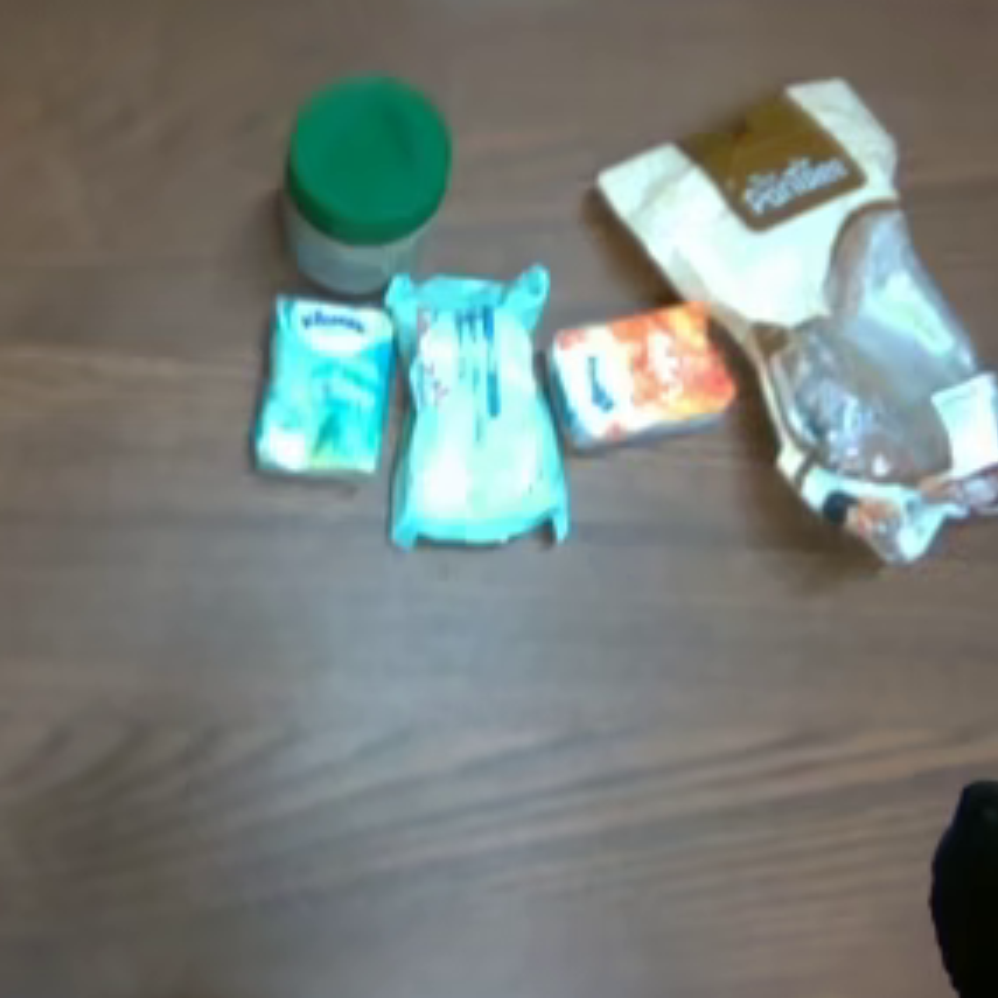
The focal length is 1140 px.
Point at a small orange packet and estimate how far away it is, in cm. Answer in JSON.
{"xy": [639, 369], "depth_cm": 50.1}
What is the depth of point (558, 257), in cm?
54.0
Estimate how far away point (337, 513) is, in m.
0.50
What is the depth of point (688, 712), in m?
0.50
